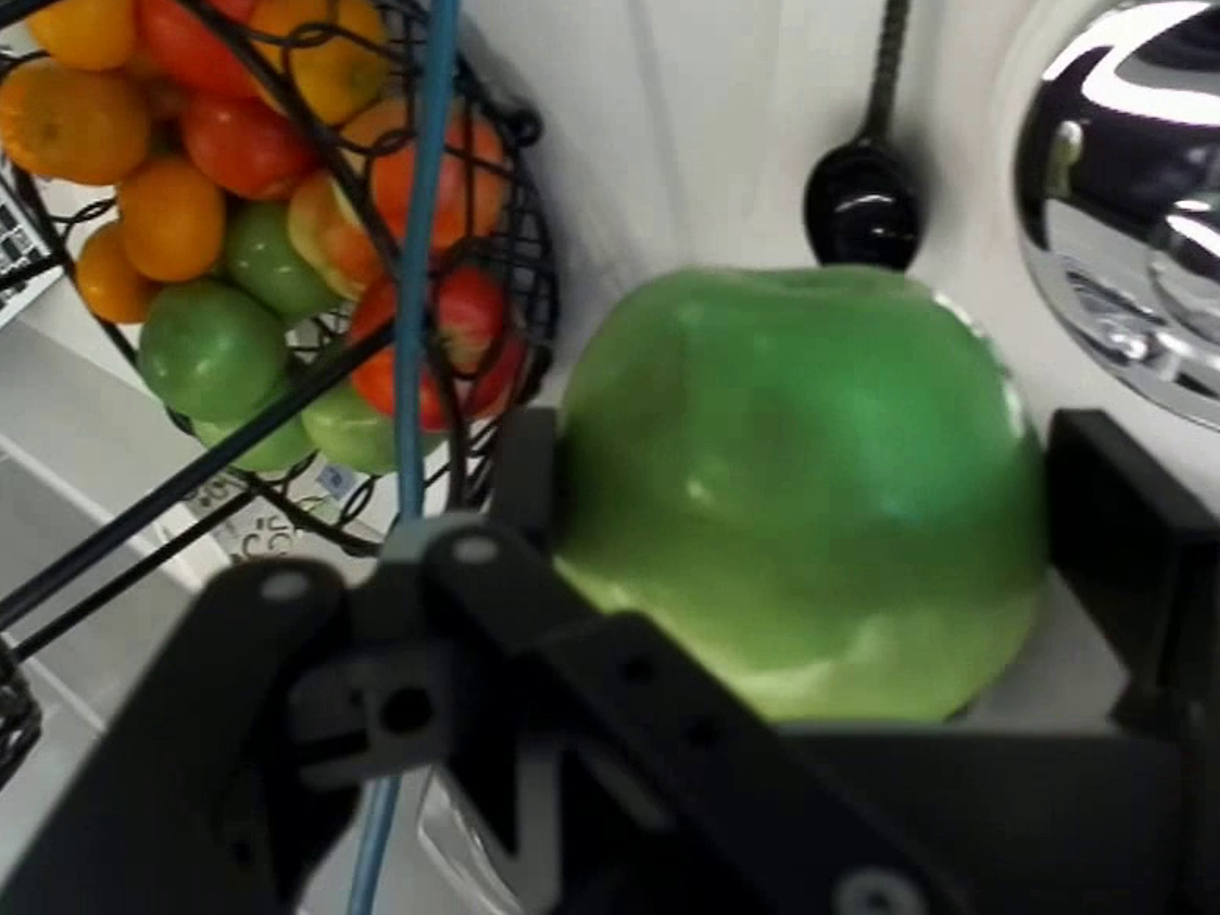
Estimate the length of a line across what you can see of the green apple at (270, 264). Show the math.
Physical span ~ 5.7 cm
Edge pixels: (239, 210), (301, 317)
Apparent span = sqrt((301 - 239)**2 + (317 - 210)**2) = 124 px
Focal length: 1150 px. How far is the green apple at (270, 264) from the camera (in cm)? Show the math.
Distance = focal length * physical span / apparent span = 1150 * 5.7 / 124 = 52.9 cm
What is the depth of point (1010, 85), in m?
0.309
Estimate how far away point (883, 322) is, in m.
0.156
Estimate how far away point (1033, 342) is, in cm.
36.1
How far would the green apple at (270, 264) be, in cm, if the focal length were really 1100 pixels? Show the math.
Distance = focal length * physical span / apparent span = 1100 * 5.7 / 124 = 50.6 cm
